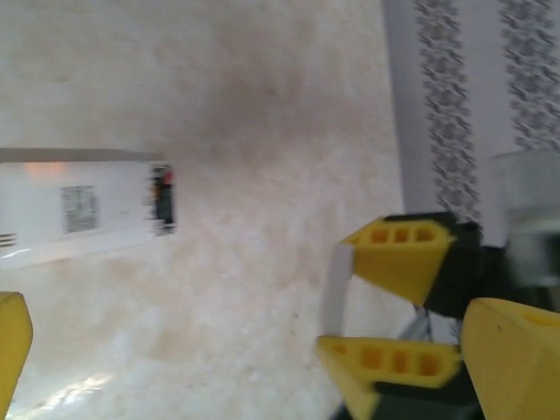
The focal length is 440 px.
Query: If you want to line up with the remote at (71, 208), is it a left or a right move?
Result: left
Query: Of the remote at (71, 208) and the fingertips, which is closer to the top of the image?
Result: the remote at (71, 208)
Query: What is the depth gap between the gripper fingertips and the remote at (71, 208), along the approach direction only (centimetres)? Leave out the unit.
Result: 13.3
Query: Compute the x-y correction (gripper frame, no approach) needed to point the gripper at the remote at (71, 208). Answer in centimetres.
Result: left 9.6, down 5.7
